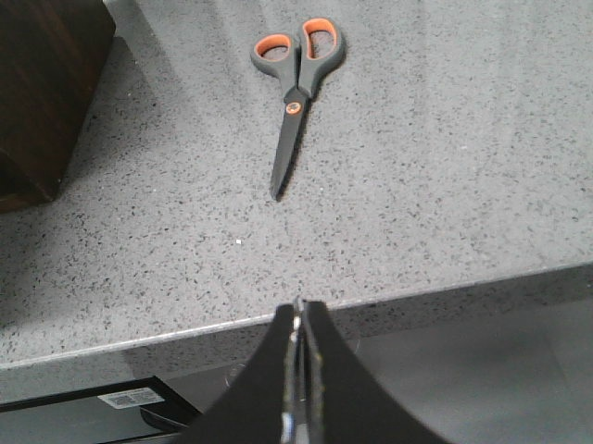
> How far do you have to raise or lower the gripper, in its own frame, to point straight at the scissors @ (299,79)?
Go 4.5 centimeters up.
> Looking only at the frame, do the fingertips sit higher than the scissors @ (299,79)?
No.
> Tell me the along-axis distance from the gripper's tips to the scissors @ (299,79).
Still 25.7 centimeters.
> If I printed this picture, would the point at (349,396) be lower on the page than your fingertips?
Yes.
